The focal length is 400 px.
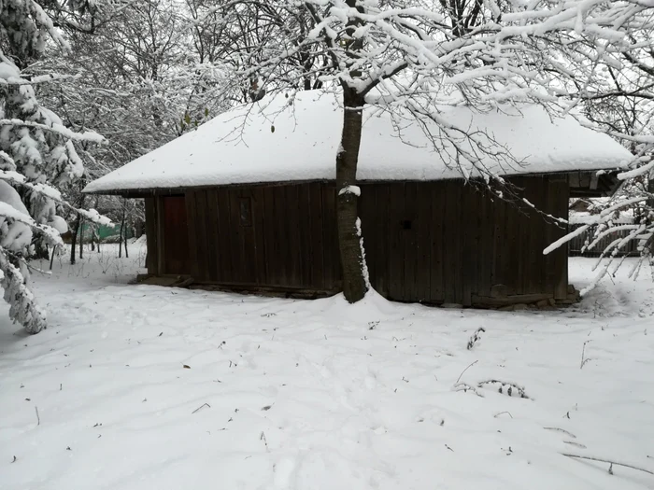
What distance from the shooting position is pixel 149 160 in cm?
976

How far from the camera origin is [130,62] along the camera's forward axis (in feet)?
48.1

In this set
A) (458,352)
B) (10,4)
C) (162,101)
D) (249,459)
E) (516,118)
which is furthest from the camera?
(162,101)

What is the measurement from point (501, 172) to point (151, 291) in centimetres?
714

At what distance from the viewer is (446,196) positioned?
24.7 ft

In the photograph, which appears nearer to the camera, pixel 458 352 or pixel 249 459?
pixel 249 459

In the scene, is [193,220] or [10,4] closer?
[10,4]

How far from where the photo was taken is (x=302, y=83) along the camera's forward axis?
703 cm

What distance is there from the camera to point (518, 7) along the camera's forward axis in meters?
2.99

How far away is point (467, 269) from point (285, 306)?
3.47 meters

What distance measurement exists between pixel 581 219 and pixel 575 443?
161cm

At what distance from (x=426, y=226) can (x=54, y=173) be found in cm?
612

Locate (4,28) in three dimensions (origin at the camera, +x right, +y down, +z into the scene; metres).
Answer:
(-5.12, -3.44, 6.34)

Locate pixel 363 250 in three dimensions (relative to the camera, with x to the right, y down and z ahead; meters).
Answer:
(0.69, 0.10, 7.46)

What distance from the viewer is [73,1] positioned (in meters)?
8.59

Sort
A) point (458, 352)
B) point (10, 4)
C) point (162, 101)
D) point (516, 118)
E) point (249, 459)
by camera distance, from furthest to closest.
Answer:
1. point (162, 101)
2. point (516, 118)
3. point (10, 4)
4. point (458, 352)
5. point (249, 459)

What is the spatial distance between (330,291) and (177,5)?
12338 mm

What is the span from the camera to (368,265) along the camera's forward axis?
316 inches

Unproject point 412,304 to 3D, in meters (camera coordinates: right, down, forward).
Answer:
(1.59, 1.11, 7.45)

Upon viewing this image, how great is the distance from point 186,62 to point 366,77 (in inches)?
434

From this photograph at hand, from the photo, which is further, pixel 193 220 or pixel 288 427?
pixel 193 220

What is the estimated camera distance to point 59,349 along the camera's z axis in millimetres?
4699

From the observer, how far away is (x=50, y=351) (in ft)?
15.2
